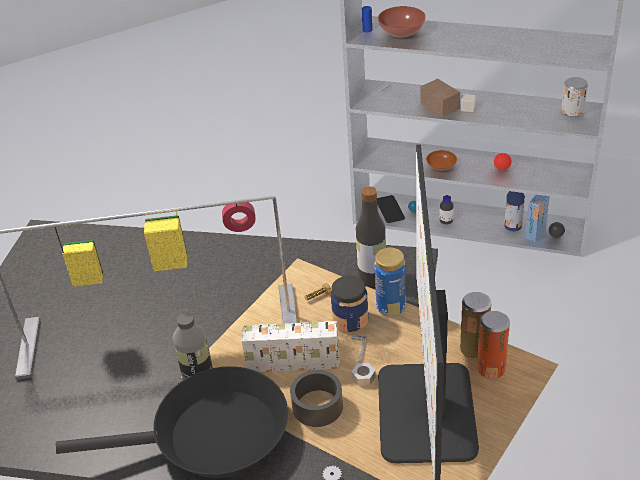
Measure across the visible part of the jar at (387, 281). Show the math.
Actual size ~ 5.8 cm
Edge pixels: (375, 282), (405, 281)
Size in the image = sqrt((405 - 375)**2 + (282 - 281)**2) = 30 px
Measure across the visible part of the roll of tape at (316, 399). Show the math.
Actual size ~ 10.4 cm
Edge pixels: (316, 370), (316, 426)
Size in the image = 426 - 370 = 56 px
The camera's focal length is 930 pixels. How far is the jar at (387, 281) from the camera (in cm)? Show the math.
Depth = focal length * actual size / size in the image = 930 * 5.8 / 30 = 179.8 cm
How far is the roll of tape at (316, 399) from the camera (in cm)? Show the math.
Depth = focal length * actual size / size in the image = 930 * 10.4 / 56 = 172.7 cm
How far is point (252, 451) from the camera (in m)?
1.633
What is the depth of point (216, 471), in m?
1.606
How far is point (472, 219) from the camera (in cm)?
343.6
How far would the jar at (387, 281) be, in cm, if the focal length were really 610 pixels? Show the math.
Depth = focal length * actual size / size in the image = 610 * 5.8 / 30 = 117.9 cm
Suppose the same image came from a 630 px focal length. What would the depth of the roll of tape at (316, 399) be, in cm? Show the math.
Depth = focal length * actual size / size in the image = 630 * 10.4 / 56 = 117.0 cm
